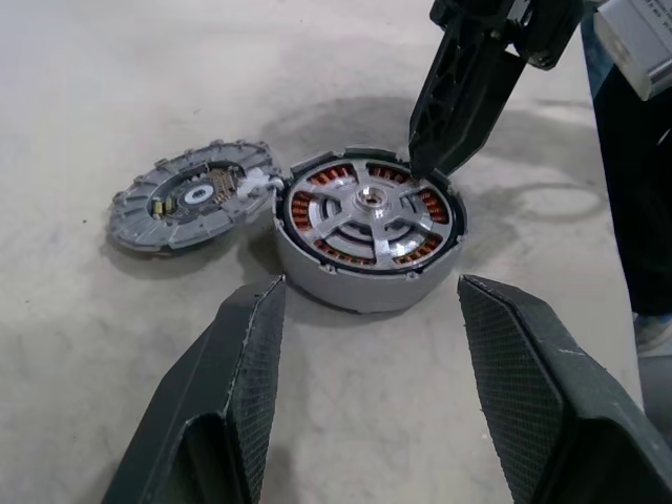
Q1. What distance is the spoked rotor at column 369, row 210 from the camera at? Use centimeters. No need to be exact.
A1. 18 centimeters

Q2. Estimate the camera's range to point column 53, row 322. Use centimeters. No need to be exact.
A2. 17 centimeters

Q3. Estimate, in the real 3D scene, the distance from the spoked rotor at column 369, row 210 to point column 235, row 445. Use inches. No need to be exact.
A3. 5 inches

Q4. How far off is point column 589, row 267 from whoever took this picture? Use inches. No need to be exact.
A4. 8 inches

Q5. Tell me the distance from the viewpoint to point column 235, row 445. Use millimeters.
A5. 63 millimeters

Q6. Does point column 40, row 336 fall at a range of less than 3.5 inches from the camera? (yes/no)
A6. no

